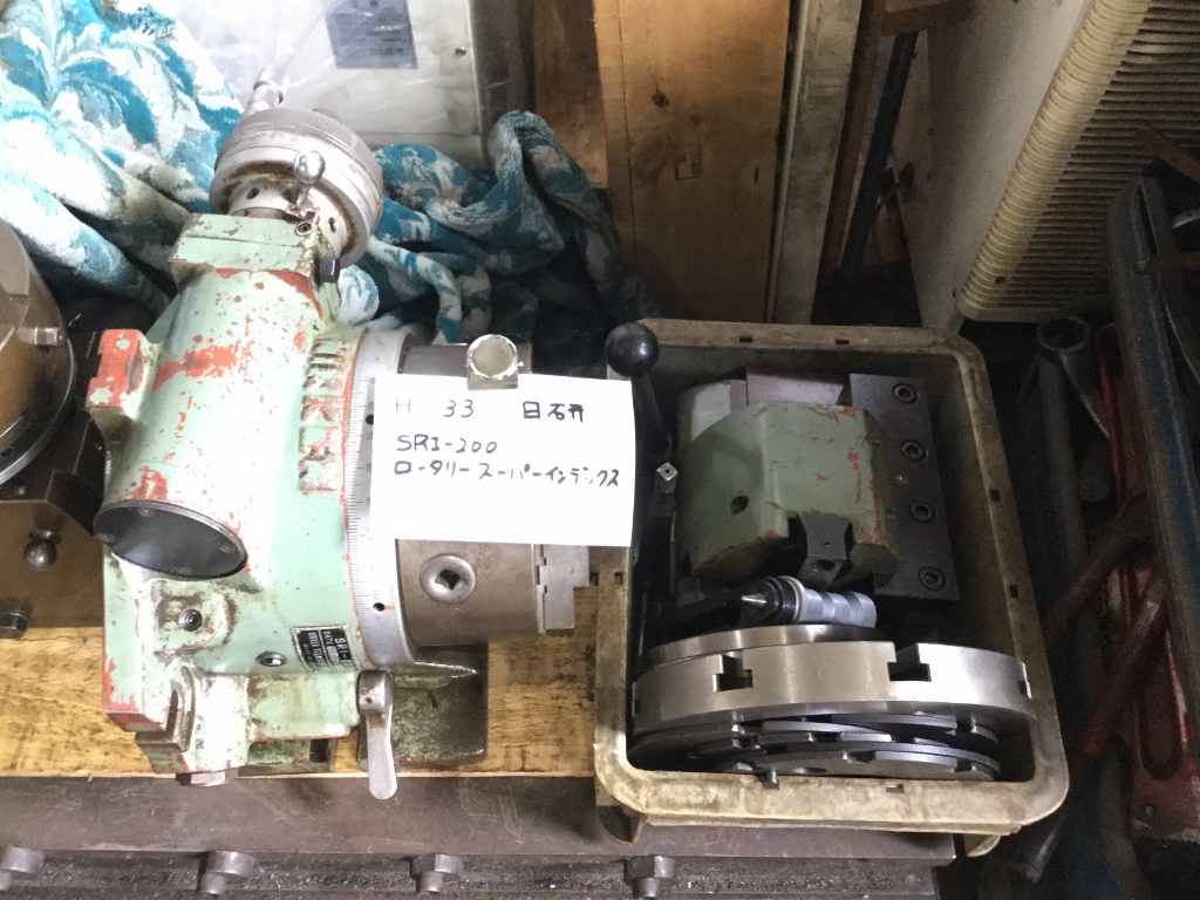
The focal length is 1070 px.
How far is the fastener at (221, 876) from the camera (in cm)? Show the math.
Edge pixels: (200, 870), (254, 870)
Actual span ≈ 3.7 cm
Span in pixels = 254 − 200 = 54 px
Depth = focal length × actual span ÷ span in pixels = 1070 × 3.7 ÷ 54 = 73.3 cm
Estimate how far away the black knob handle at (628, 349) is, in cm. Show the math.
Edge pixels: (603, 349), (659, 349)
Actual span ≈ 3.8 cm
Span in pixels = 659 − 603 = 56 px
Depth = focal length × actual span ÷ span in pixels = 1070 × 3.8 ÷ 56 = 72.6 cm
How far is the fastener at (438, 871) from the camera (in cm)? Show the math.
Edge pixels: (412, 868), (461, 868)
Actual span ≈ 3.4 cm
Span in pixels = 461 − 412 = 49 px
Depth = focal length × actual span ÷ span in pixels = 1070 × 3.4 ÷ 49 = 74.2 cm
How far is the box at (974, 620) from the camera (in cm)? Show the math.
Edge pixels: (835, 325), (838, 828)
Actual span ≈ 36.2 cm
Span in pixels = √((838 − 835)² + (828 − 325)²) = 503 px
Depth = focal length × actual span ÷ span in pixels = 1070 × 36.2 ÷ 503 = 77.0 cm
